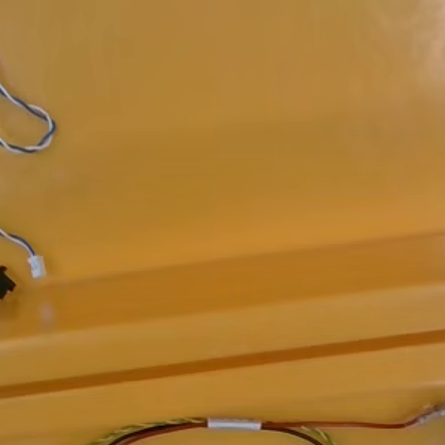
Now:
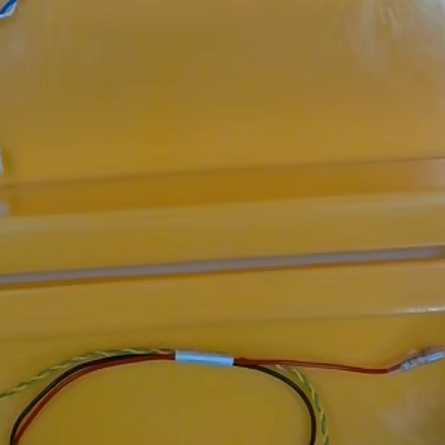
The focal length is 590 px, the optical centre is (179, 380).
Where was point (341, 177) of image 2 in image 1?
[347, 261]
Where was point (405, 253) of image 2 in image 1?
[406, 339]
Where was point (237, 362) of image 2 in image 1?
[264, 426]
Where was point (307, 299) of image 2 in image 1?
[322, 384]
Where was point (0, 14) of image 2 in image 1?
[39, 146]
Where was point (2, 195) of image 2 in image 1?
[48, 297]
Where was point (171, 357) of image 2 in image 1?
[204, 425]
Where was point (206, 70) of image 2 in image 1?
[220, 177]
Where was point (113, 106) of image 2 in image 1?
[141, 213]
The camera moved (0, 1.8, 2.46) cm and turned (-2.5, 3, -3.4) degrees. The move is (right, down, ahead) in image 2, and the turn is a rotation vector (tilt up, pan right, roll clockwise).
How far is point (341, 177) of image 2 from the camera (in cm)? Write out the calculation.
Same point in image 1: (347, 261)
Lens distortion: small
Corrected for the turn = (347, 261) rotated by (2.5, -3, 3.4) degrees = (323, 245)
Parallax in y = 245 − 177 = 68 px
Pixels from centre = 245 − 380 = -135 px
Depth = (focal length × move down − pixels from centre × move ahead) ÷ parallax = (590 × 1.8 − (-135) × 2.46) ÷ 68 = (1062 − (-332.1)) ÷ 68 = 1394.1 ÷ 68 = 20.5 cm
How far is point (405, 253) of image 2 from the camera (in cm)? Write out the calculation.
Same point in image 1: (406, 339)
Lens distortion: small
Corrected for the turn = (406, 339) rotated by (2.5, -3, 3.4) degrees = (375, 327)
Parallax in y = 327 − 253 = 74 px
Pixels from centre = 327 − 380 = -53 px
Depth = (focal length × move down − pixels from centre × move ahead) ÷ parallax = (590 × 1.8 − (-53) × 2.46) ÷ 74 = (1062 − (-130.38)) ÷ 74 = 1192.38 ÷ 74 = 16.1 cm
